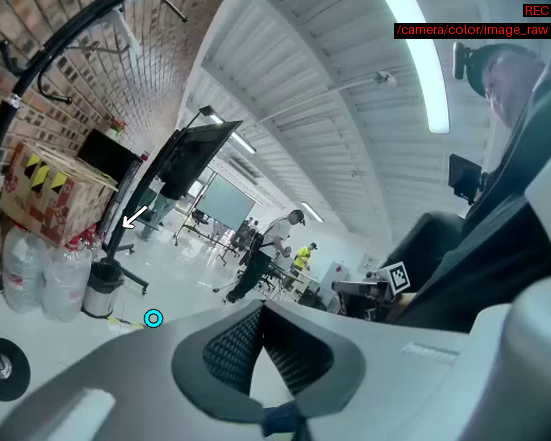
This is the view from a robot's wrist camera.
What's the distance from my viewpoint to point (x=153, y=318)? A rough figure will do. The camera is 1.0 m from point (x=153, y=318).
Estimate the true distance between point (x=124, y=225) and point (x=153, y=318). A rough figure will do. Roughly 0.8 m in a straight line.
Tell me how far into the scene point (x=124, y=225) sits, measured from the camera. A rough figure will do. Looks like 1.0 m.
